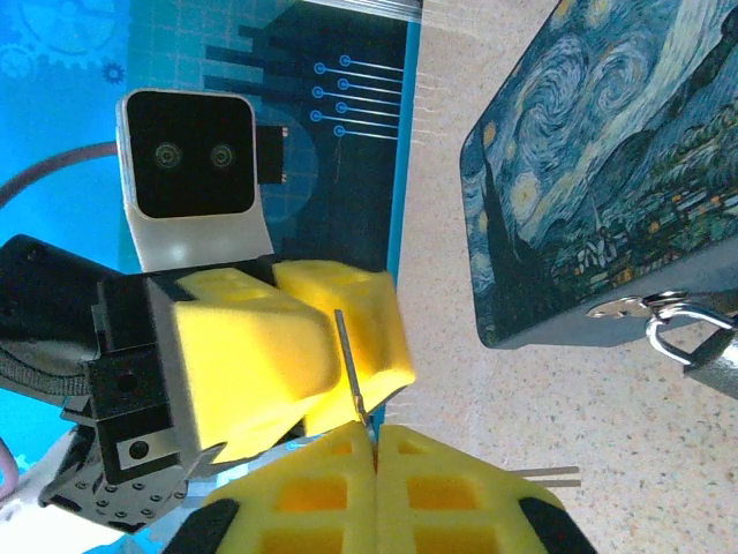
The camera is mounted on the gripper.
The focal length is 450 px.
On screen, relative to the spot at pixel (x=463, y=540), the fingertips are higher.
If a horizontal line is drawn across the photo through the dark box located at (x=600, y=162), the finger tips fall below it.
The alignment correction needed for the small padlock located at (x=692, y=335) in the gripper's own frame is 0.142 m right and 0.038 m down.
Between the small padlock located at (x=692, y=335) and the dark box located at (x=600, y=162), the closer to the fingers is the dark box.
